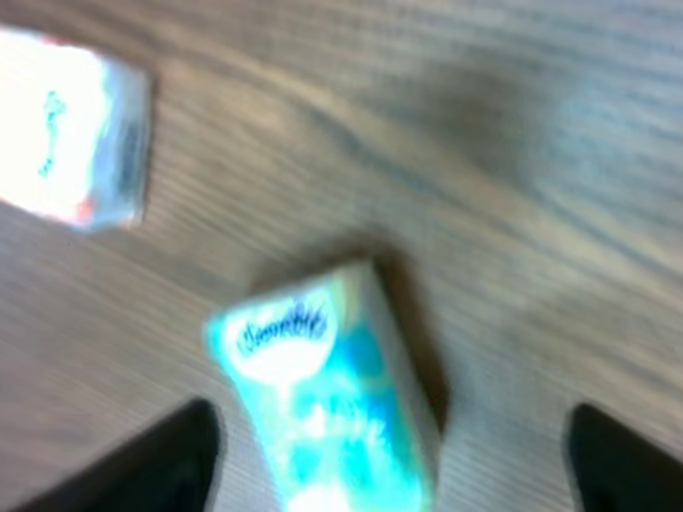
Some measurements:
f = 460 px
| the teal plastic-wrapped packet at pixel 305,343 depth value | 13 cm |
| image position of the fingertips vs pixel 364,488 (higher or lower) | higher |
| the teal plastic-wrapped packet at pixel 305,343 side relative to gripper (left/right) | left |
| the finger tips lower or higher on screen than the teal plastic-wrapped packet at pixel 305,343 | lower |
